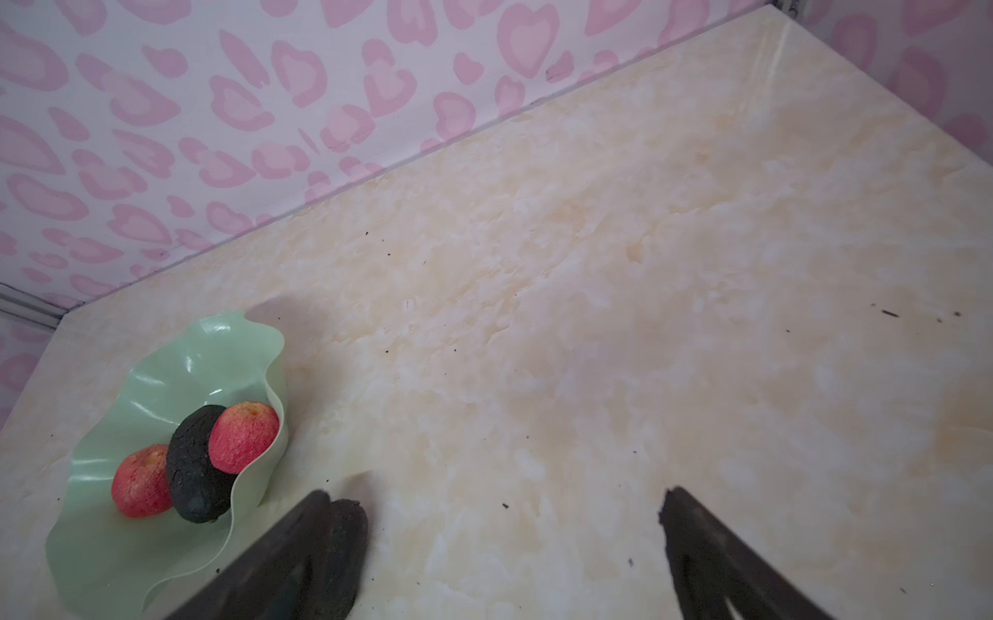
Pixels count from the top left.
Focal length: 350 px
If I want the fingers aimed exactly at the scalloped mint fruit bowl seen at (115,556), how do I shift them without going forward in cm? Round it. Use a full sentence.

You point straight at the scalloped mint fruit bowl after moving 30 cm to the left and 21 cm down.

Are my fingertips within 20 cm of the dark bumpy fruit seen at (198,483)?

No

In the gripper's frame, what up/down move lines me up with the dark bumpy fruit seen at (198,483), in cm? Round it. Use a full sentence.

In gripper coordinates, the vertical correction needed to align with the dark bumpy fruit seen at (198,483) is 16 cm down.

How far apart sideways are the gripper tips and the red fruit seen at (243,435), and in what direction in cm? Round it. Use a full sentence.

The lateral offset of the red fruit seen at (243,435) from the gripper fingertips is 20 cm to the left.

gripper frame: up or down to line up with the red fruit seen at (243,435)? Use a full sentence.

To aim directly at the red fruit seen at (243,435), the end effector must shift, in its own frame, down.

